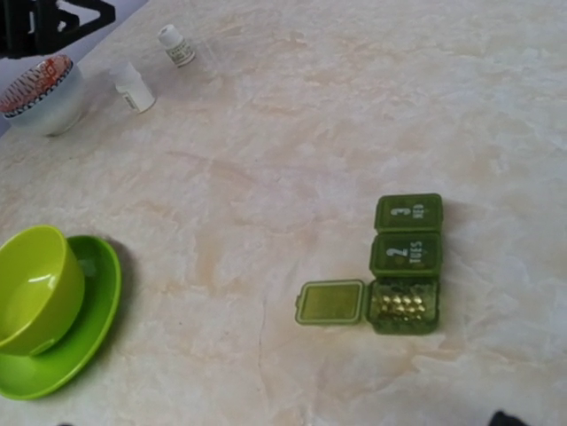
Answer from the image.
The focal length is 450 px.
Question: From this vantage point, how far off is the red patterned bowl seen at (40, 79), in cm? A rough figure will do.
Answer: The depth is 59 cm.

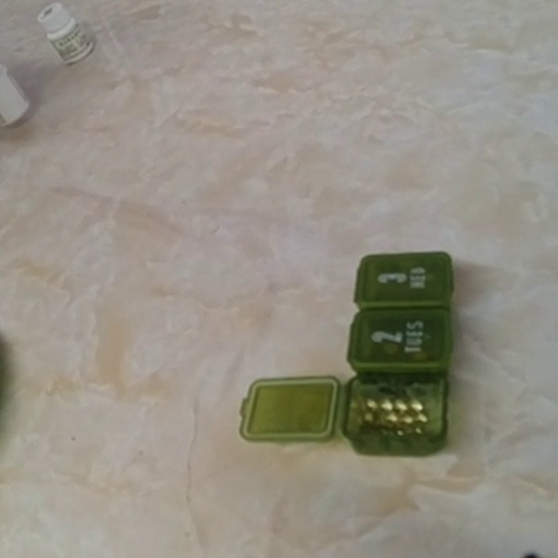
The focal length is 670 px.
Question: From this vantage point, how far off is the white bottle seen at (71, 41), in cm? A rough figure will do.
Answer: The depth is 56 cm.

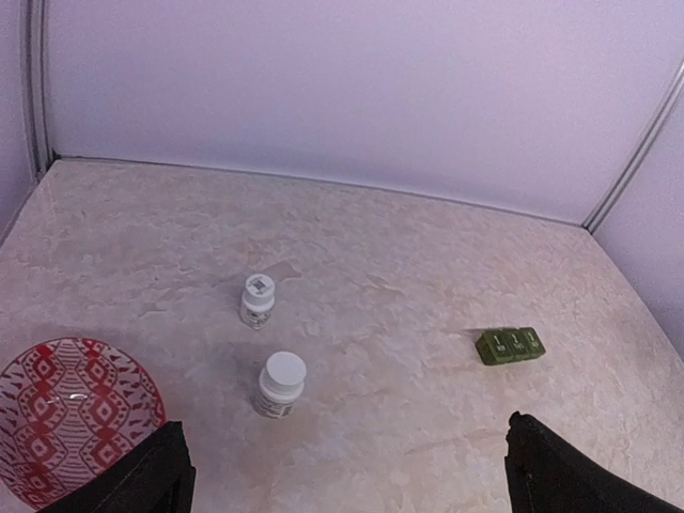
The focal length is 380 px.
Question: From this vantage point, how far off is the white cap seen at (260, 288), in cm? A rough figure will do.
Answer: The depth is 32 cm.

